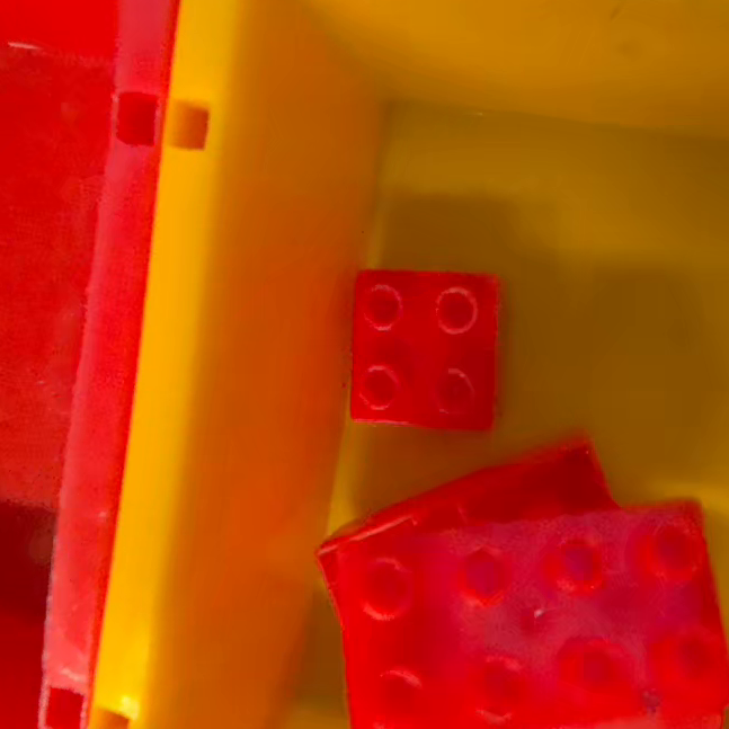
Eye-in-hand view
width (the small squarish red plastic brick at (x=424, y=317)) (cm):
3.1
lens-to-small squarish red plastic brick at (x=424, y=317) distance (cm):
16.1
